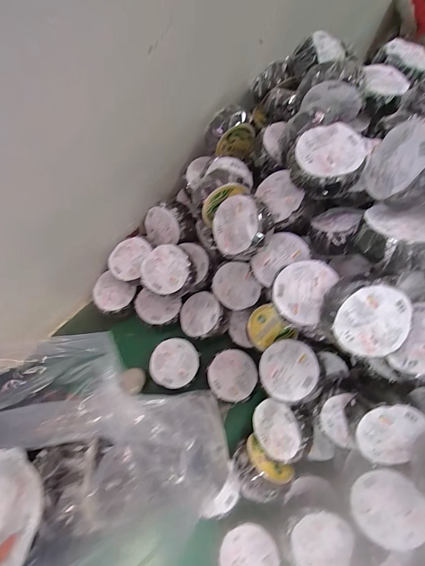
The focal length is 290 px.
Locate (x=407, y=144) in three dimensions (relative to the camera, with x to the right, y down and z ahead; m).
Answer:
(0.414, -0.296, 0.610)

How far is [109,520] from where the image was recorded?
20.49 inches

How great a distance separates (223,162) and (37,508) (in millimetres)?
933

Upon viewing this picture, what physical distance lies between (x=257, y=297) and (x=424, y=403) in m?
0.51

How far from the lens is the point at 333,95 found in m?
0.76

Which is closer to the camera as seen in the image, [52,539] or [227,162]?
[52,539]

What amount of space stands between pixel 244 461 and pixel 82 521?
464 millimetres

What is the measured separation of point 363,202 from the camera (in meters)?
0.81

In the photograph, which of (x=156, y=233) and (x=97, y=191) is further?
(x=156, y=233)

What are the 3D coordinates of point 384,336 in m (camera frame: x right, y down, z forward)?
(0.362, 0.112, 0.603)

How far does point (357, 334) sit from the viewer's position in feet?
2.00

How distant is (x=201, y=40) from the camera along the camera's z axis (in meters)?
0.62

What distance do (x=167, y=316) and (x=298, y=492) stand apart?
66.9 cm

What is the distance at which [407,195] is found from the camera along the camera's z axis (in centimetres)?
60.6

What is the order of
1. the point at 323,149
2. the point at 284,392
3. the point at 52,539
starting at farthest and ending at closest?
the point at 284,392
the point at 323,149
the point at 52,539

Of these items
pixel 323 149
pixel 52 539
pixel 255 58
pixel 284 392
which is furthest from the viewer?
pixel 255 58

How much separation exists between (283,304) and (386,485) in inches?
18.99

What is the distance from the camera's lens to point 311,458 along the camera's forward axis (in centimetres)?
86.8

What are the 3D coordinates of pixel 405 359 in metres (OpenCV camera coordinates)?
(0.417, 0.166, 0.620)

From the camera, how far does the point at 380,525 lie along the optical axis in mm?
671

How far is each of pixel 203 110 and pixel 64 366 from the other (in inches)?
34.04

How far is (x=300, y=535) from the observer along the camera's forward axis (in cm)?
73.7
